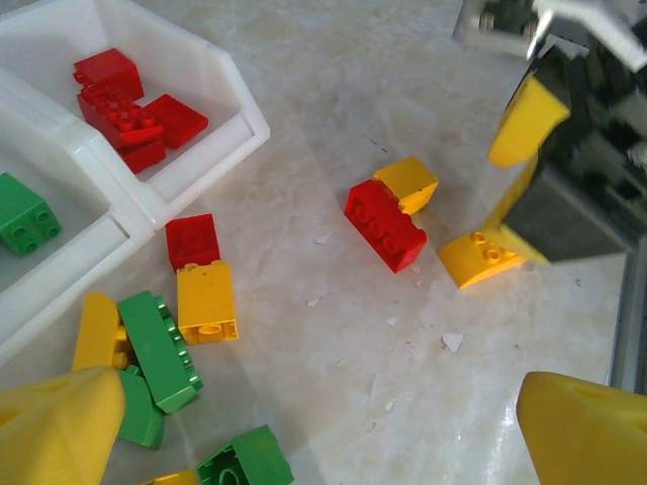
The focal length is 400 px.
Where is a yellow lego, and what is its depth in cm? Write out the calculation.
Pixel: (407, 177)
Edge pixels: (393, 164), (426, 202)
Apparent size = √((426 - 393)² + (202 - 164)²) = 50 px
True size ≈ 4.0 cm
Distance = focal length · true size / apparent size = 400 · 4.0 / 50 = 32.0 cm
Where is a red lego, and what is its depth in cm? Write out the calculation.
Pixel: (389, 231)
Edge pixels: (354, 187), (415, 259)
Apparent size = √((415 - 354)² + (259 - 187)²) = 94 px
True size ≈ 6.7 cm
Distance = focal length · true size / apparent size = 400 · 6.7 / 94 = 28.5 cm
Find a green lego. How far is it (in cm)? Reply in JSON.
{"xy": [27, 221], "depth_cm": 25.0}
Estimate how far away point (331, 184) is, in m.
0.330
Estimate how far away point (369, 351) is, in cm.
25.8
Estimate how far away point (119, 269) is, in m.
0.270
